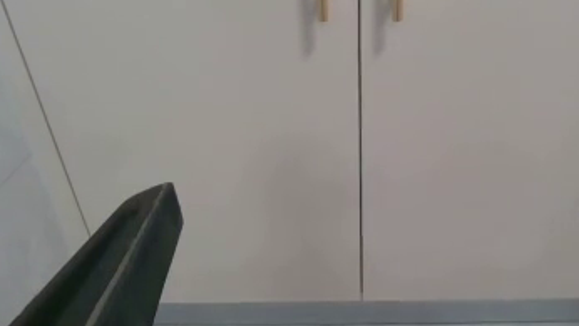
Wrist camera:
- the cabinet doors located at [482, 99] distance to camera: 24.6 inches
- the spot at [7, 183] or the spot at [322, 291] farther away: The spot at [322, 291]
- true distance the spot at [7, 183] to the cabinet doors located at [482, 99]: 22.5 inches
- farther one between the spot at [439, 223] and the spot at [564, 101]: The spot at [439, 223]
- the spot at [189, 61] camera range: 25.2 inches
